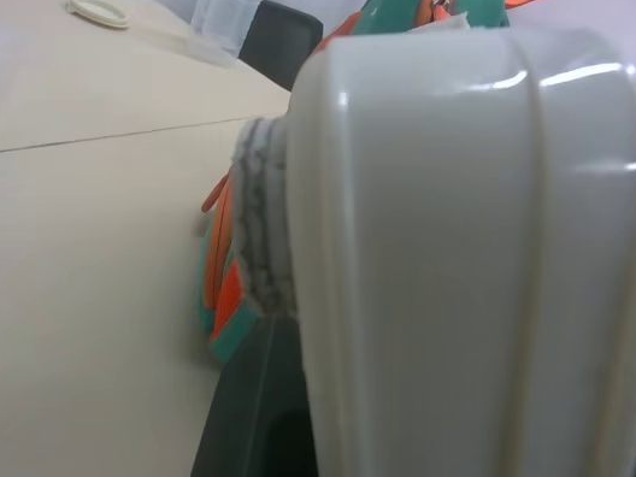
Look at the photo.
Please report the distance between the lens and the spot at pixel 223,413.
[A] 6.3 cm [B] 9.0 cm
A
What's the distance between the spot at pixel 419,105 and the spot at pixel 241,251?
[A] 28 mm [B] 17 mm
A
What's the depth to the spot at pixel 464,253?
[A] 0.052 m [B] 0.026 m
A
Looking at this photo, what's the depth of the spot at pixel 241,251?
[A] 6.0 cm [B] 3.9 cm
A
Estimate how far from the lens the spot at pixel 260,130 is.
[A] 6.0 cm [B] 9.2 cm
A
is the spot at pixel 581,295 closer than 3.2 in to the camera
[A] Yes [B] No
A
